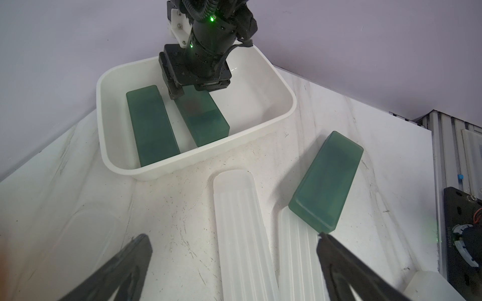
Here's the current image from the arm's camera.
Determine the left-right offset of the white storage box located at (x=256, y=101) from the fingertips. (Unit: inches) 1.9 inches to the right
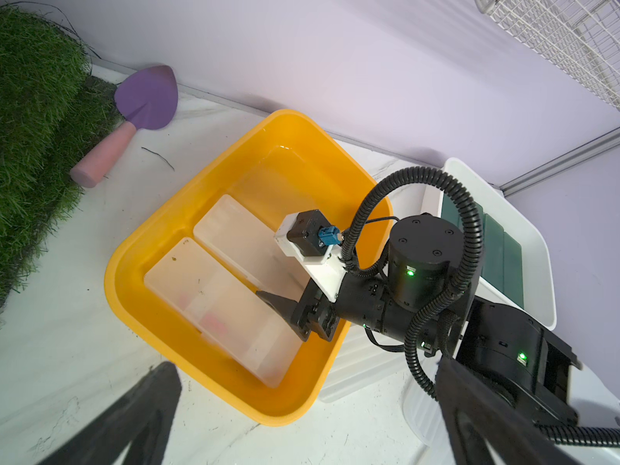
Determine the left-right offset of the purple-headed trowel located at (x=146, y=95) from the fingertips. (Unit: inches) 9.4 inches to the left
